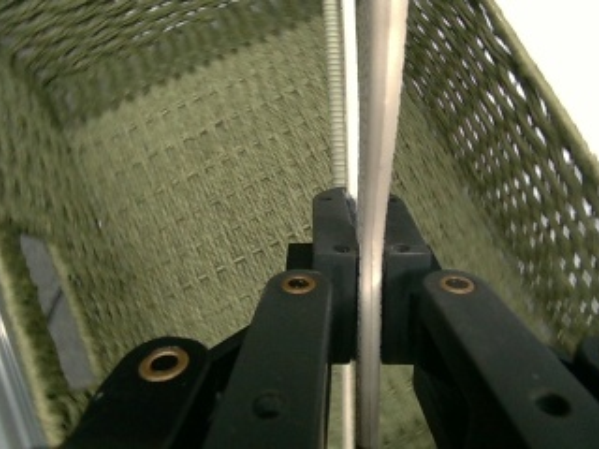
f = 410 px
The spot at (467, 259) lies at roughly 27.6 centimetres from the camera.
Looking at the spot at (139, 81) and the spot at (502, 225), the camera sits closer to the spot at (502, 225).
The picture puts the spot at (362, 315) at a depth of 8.4 centimetres.
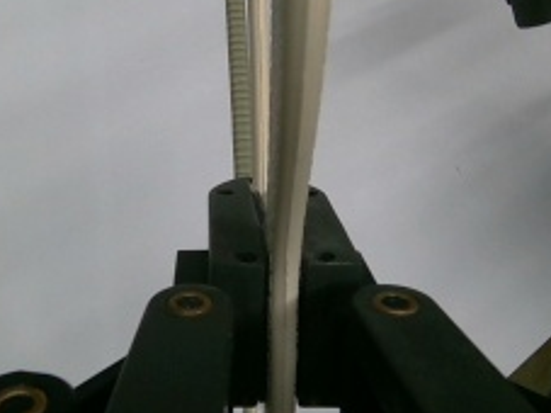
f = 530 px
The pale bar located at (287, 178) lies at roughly 7.2 centimetres from the camera.
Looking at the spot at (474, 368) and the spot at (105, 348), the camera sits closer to the spot at (474, 368).
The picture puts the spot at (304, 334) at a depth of 8.6 centimetres.
